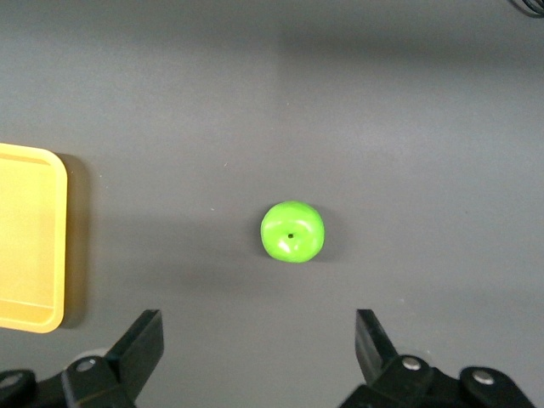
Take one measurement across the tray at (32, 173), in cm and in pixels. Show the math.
Physical size ≈ 26.5 cm
Edge pixels: (33, 148), (33, 331)
Size in pixels = 331 - 148 = 183 px
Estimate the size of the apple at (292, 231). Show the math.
Physical size ≈ 7.4 cm
Edge pixels: (261, 231), (324, 231)
Size in pixels = 324 - 261 = 63 px
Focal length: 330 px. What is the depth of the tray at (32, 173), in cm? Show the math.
Depth = focal length × physical size / size in pixels = 330 × 26.5 / 183 = 47.8 cm
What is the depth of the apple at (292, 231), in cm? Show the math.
Depth = focal length × physical size / size in pixels = 330 × 7.4 / 63 = 38.8 cm
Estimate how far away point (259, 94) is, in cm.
42.7
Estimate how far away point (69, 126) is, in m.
0.451
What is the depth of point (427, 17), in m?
0.399
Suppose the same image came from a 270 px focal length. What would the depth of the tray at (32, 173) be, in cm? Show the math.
Depth = focal length × physical size / size in pixels = 270 × 26.5 / 183 = 39.1 cm
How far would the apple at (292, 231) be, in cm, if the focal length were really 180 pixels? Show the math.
Depth = focal length × physical size / size in pixels = 180 × 7.4 / 63 = 21.1 cm
